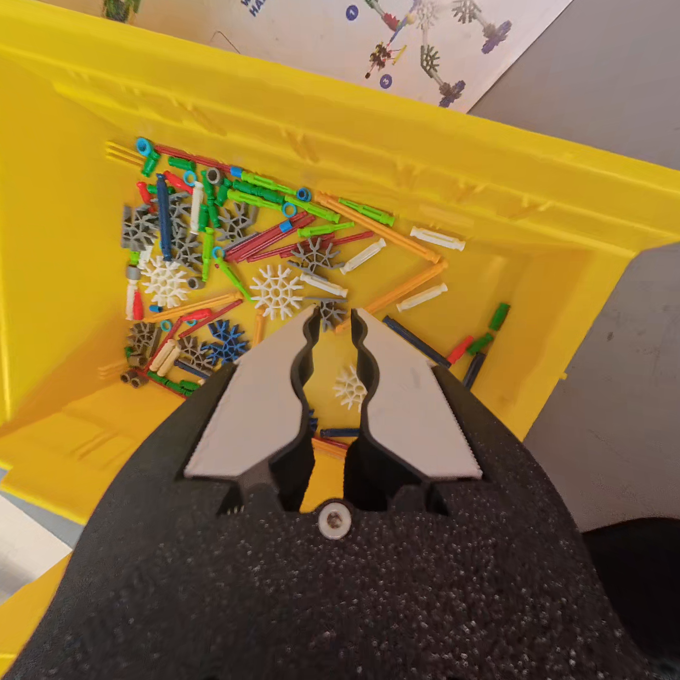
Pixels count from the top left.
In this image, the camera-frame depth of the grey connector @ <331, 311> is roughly 192 mm.
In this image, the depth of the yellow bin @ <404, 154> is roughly 101 mm.
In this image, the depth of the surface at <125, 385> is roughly 237 mm.
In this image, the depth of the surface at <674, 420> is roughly 184 mm.
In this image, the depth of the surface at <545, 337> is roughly 139 mm.
